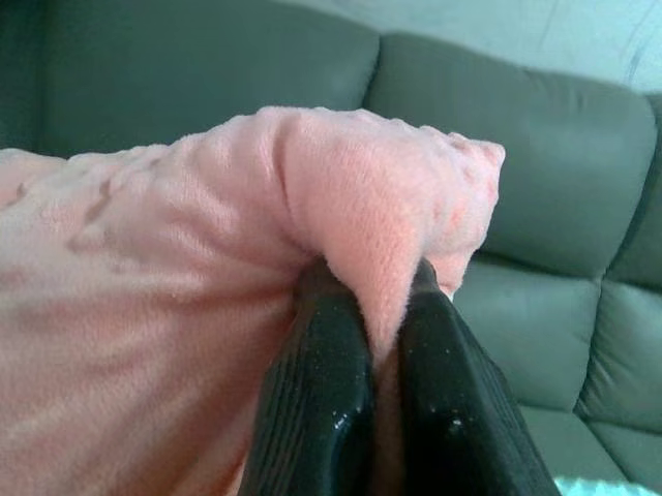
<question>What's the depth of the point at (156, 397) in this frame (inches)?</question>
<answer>3.3</answer>
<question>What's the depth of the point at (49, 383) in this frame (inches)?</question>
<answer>3.2</answer>
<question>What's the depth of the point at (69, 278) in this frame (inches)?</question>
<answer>3.8</answer>
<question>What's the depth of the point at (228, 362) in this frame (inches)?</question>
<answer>3.5</answer>
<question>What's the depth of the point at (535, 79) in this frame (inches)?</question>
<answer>31.4</answer>
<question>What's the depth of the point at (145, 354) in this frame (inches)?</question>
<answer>3.4</answer>
